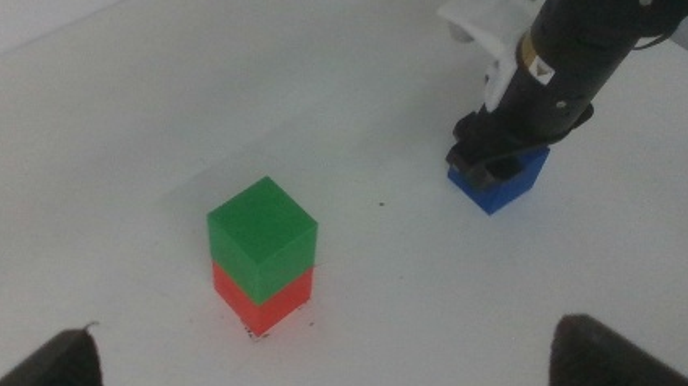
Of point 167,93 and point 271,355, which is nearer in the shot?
point 271,355

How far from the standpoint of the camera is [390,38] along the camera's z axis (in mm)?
698

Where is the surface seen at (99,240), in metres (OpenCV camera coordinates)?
(-0.187, 0.037, 0.555)

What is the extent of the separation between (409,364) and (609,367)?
420 millimetres

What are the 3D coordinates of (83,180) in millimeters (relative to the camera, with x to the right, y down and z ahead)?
(-211, -10, 588)

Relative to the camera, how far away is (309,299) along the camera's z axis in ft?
1.75

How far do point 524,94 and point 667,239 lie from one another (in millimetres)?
194

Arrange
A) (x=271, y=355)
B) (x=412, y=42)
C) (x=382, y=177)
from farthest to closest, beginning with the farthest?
(x=412, y=42) → (x=382, y=177) → (x=271, y=355)

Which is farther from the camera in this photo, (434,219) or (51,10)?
(51,10)

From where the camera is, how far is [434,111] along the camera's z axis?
646mm

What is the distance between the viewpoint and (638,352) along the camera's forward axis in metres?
0.10

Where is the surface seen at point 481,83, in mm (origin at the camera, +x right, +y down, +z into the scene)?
(123, -98, 666)

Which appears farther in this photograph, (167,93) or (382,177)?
(167,93)

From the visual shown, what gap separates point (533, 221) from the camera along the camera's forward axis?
1.914 feet

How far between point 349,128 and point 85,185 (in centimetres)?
22.4

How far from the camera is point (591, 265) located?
1.846 feet

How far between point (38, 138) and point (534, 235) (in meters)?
0.41

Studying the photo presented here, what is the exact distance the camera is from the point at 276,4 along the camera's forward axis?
72.2 centimetres

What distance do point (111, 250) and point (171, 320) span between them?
78 millimetres

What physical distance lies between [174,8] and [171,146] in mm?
174

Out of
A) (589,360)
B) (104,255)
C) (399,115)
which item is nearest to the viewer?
(589,360)

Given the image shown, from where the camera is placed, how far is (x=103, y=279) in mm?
536

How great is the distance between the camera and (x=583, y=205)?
0.59 meters
